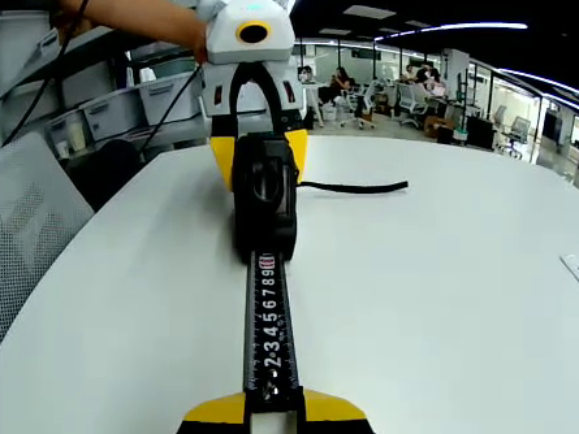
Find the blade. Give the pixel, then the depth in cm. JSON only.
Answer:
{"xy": [269, 320], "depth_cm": 14.6}

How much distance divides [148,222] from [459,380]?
0.311 metres

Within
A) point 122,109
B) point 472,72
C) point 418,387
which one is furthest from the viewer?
point 472,72

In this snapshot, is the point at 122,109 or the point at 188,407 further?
the point at 122,109

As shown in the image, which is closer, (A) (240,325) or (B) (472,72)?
(A) (240,325)

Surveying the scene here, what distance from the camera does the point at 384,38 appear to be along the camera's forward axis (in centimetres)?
503.8

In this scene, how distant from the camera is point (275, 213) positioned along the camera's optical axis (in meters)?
0.192

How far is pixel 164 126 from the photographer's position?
1.139 metres

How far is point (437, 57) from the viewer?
4.843 metres

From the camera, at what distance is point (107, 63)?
187.7 centimetres

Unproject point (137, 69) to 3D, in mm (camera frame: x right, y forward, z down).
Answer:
(-1489, 2204, -1583)

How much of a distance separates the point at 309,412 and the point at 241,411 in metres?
0.024

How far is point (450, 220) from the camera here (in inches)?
10.39

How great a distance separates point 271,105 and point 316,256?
0.478 feet

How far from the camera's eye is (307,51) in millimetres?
5285

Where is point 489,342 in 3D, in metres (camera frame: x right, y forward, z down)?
(0.133, 0.130, 0.074)

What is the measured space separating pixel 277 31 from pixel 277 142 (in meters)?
0.111

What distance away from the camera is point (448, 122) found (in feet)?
12.986
